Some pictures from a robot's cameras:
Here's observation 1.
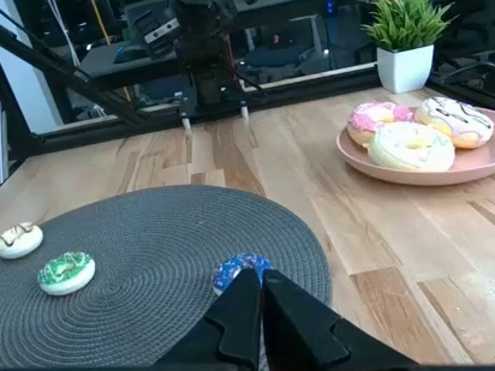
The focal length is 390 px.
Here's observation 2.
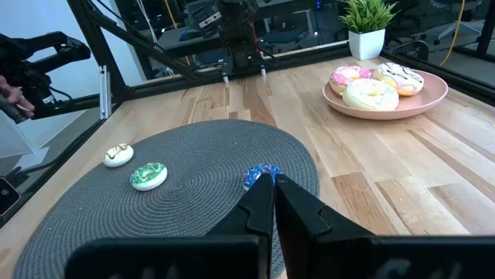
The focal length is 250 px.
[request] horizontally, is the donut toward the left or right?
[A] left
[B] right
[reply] B
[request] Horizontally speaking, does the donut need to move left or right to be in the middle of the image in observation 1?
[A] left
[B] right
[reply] A
